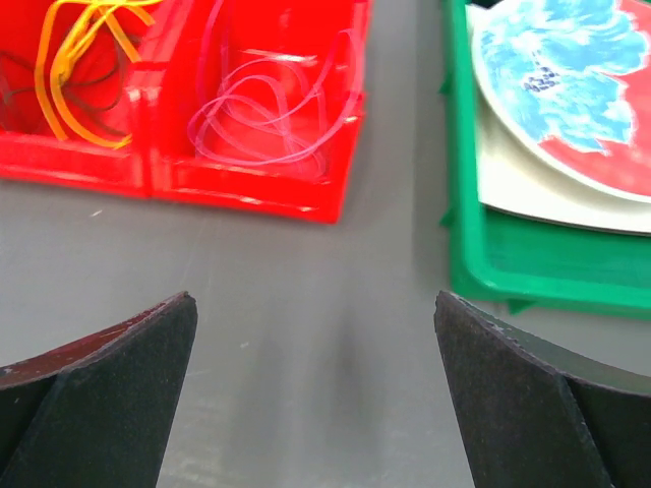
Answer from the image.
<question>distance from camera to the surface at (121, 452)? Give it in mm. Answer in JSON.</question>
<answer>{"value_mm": 93}</answer>
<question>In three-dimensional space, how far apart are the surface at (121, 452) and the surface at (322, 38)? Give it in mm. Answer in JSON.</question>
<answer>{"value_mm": 317}</answer>
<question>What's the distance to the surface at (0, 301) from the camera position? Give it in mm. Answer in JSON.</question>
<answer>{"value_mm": 244}</answer>
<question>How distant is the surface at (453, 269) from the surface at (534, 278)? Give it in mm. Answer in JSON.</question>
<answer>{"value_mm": 64}</answer>
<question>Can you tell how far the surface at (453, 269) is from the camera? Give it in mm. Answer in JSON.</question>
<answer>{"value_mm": 268}</answer>
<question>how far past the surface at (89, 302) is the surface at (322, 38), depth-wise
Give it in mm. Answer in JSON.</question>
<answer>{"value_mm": 72}</answer>
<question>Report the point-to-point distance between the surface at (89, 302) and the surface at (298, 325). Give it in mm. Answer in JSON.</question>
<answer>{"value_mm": 132}</answer>
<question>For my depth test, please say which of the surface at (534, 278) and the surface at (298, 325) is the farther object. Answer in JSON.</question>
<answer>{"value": "surface at (298, 325)"}</answer>
